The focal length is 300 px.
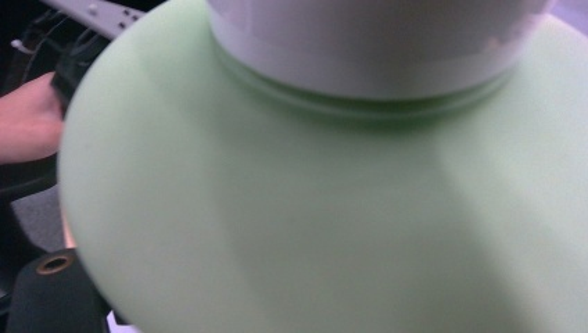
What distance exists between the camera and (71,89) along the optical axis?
236mm

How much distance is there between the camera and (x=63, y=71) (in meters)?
0.232
